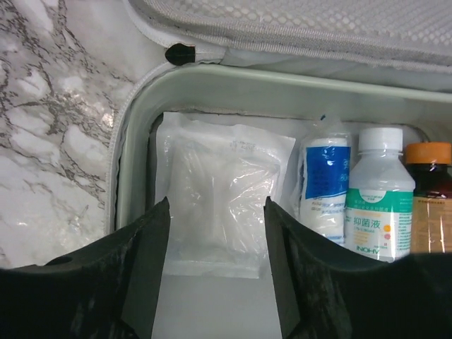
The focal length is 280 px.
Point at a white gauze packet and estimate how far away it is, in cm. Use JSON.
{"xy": [219, 172], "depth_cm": 19.0}
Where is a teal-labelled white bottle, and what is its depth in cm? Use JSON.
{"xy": [378, 203], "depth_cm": 18.7}
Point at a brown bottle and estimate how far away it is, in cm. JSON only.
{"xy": [429, 159], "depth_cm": 20.5}
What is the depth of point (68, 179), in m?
0.193
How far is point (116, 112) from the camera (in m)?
0.198
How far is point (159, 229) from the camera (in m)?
0.124
